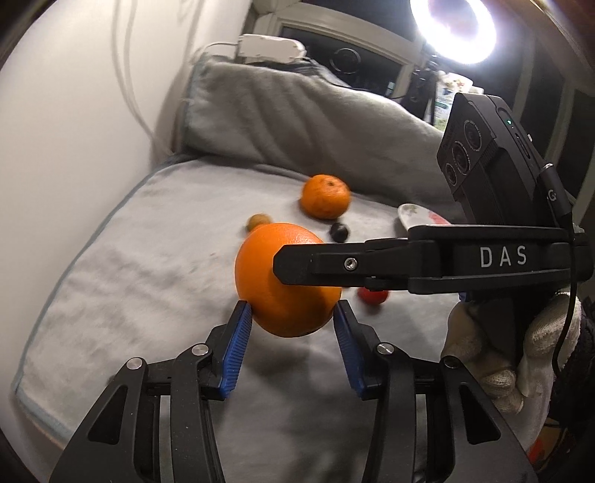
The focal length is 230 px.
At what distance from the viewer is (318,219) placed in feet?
1.072

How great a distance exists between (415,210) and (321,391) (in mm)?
382

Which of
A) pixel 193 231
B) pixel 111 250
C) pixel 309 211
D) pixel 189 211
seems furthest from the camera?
pixel 309 211

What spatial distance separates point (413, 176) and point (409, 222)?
4.06 inches

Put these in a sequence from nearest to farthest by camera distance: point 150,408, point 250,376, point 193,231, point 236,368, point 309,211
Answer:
point 150,408
point 236,368
point 250,376
point 193,231
point 309,211

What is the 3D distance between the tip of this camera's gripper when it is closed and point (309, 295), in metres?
0.020

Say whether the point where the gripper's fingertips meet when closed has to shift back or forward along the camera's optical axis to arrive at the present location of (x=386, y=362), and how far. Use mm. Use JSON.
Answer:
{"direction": "back", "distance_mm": 61}

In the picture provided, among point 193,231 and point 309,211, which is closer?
point 193,231

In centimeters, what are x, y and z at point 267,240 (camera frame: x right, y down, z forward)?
(-1.4, -0.4, 12.8)

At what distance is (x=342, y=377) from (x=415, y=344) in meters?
0.092

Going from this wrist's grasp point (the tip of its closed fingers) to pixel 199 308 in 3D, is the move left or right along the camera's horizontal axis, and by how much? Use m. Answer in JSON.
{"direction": "left", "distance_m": 0.077}

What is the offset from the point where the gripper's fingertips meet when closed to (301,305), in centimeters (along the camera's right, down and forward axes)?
(0.4, -0.5, -1.6)

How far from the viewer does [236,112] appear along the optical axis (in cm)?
34.2

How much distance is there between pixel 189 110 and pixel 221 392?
38.2cm

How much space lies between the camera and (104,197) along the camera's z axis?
213 millimetres

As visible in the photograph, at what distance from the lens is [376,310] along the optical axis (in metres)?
0.219

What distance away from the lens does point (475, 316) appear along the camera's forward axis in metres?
0.091

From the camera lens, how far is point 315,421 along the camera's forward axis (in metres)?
0.125

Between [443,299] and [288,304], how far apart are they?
25.4cm

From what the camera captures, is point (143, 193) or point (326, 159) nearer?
point (143, 193)

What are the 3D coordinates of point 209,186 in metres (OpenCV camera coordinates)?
(-0.127, -0.092, 0.323)

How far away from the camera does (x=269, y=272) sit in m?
0.119

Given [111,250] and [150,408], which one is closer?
[150,408]

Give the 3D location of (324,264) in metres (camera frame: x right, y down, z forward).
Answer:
(0.013, 0.007, 0.093)

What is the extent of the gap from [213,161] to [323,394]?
398mm

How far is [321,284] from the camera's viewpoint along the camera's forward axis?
3.82 inches

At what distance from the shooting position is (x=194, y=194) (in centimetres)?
29.7
